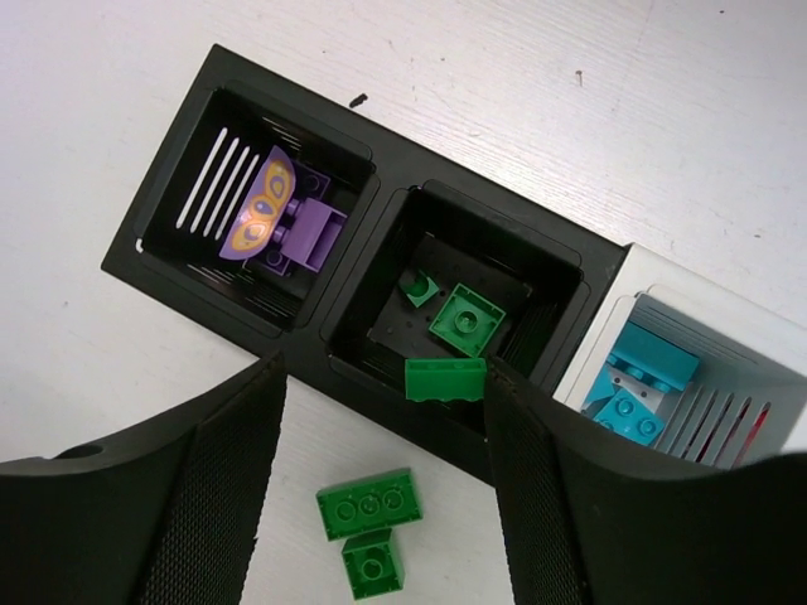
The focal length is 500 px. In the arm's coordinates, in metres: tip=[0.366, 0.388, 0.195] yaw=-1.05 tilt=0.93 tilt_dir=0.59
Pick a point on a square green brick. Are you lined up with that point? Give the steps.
Square green brick: at (469, 320)
Spot straight below the gripper: (418, 347)
Gap right in the image: about 0.031 m
Gap up in the image: about 0.017 m
Image right, in the arm's axes = (cos(yaw), sin(yaw)) = (cos(-1.05), sin(-1.05)) = (0.498, -0.867)
Image up, in the arm's axes = (-sin(yaw), cos(yaw)) = (0.867, 0.498)
Move = gap right * image right + gap up * image up = 0.031 * (0.498, -0.867) + 0.017 * (0.867, 0.498) = (0.030, -0.018) m
New position = tip + move = (0.366, 0.388) + (0.030, -0.018) = (0.396, 0.370) m
Distance to move = sqrt(0.030^2 + (-0.018)^2) = 0.035 m
Lined up (within 0.02 m)? 0.035 >= 0.02, so no
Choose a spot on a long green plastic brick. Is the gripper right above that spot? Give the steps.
Long green plastic brick: at (382, 501)
Spot straight below the gripper: (418, 347)
Gap right in the image: about -0.022 m
Gap up in the image: about -0.099 m
Image right, in the arm's axes = (cos(yaw), sin(yaw)) = (cos(-1.05), sin(-1.05)) = (0.498, -0.867)
Image up, in the arm's axes = (-sin(yaw), cos(yaw)) = (0.867, 0.498)
Move = gap right * image right + gap up * image up = -0.022 * (0.498, -0.867) + (-0.099) * (0.867, 0.498) = (-0.097, -0.030) m
New position = tip + move = (0.366, 0.388) + (-0.097, -0.030) = (0.269, 0.358) m
Distance to move = sqrt((-0.097)^2 + (-0.030)^2) = 0.102 m
Lined up (within 0.02 m)? 0.102 >= 0.02, so no
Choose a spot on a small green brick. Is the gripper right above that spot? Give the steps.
Small green brick: at (371, 557)
Spot straight below the gripper: (418, 347)
Gap right in the image: about -0.029 m
Gap up in the image: about -0.132 m
Image right, in the arm's axes = (cos(yaw), sin(yaw)) = (cos(-1.05), sin(-1.05)) = (0.498, -0.867)
Image up, in the arm's axes = (-sin(yaw), cos(yaw)) = (0.867, 0.498)
Move = gap right * image right + gap up * image up = -0.029 * (0.498, -0.867) + (-0.132) * (0.867, 0.498) = (-0.129, -0.041) m
New position = tip + move = (0.366, 0.388) + (-0.129, -0.041) = (0.237, 0.347) m
Distance to move = sqrt((-0.129)^2 + (-0.041)^2) = 0.135 m
Lined up (within 0.02 m)? 0.135 >= 0.02, so no
